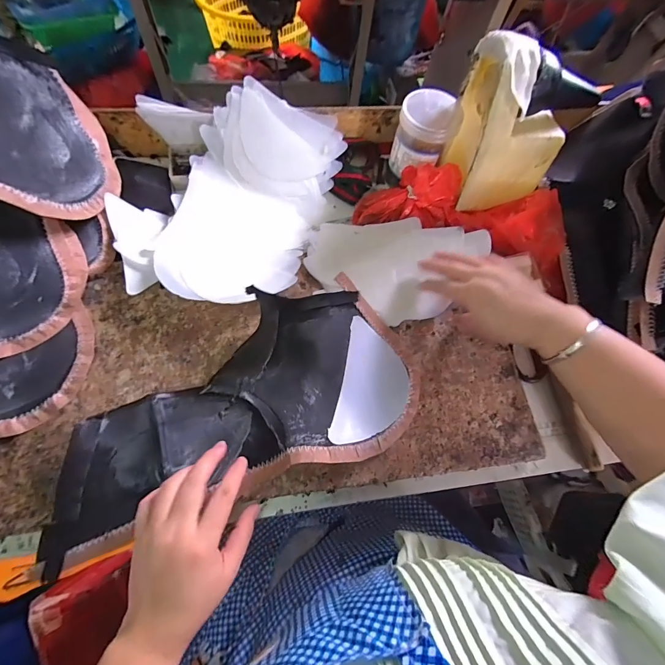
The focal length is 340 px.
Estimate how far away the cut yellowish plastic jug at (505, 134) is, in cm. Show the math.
Endpoints: (526, 35), (471, 210)
Physical size ≈ 24.4 cm
Size in pixels = √((526 − 471)² + (210 − 35)²) = 183 px
Depth = focal length × physical size ÷ size in pixels = 340 × 24.4 ÷ 183 = 45.3 cm
